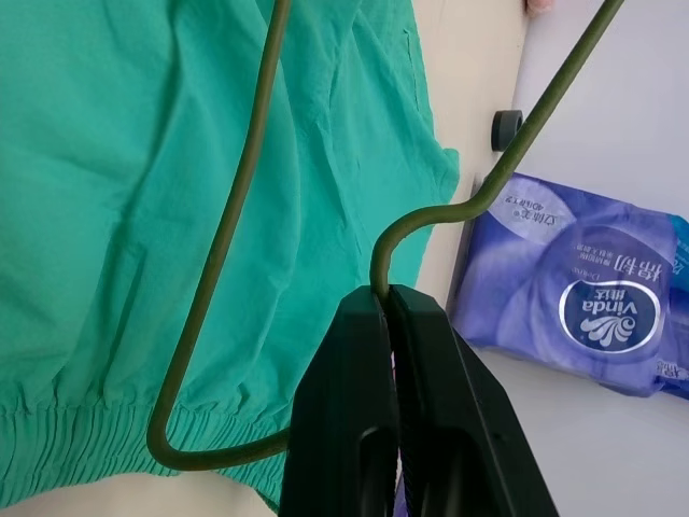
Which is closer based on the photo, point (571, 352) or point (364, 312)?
point (364, 312)

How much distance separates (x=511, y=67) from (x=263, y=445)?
752 mm

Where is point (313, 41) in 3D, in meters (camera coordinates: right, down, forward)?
(-0.012, -0.105, 0.204)

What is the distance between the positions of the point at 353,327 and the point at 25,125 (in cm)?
10.3

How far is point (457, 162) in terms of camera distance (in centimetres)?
39.5

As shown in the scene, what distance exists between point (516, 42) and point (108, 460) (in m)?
0.785

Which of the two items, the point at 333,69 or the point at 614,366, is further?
the point at 614,366

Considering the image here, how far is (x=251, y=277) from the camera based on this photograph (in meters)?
0.185

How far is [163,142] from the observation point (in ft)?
0.463

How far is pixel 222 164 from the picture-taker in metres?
0.159

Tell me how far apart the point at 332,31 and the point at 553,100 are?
147mm

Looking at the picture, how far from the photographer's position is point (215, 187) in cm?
15.7

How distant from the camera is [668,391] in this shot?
523mm

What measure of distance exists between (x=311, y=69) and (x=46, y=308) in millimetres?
154

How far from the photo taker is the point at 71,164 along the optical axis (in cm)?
12.0

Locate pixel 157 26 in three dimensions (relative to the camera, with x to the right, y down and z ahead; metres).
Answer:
(-0.058, -0.074, 0.135)

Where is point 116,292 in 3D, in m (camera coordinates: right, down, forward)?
(-0.074, 0.011, 0.141)

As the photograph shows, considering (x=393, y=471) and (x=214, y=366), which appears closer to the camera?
(x=393, y=471)

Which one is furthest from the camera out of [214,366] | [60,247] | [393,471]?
[214,366]

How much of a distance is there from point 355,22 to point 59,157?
0.182 metres

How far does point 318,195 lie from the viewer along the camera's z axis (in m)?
0.231

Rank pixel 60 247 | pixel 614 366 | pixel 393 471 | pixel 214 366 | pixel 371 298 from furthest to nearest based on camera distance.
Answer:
pixel 614 366, pixel 214 366, pixel 60 247, pixel 371 298, pixel 393 471

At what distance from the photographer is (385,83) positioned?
0.279m
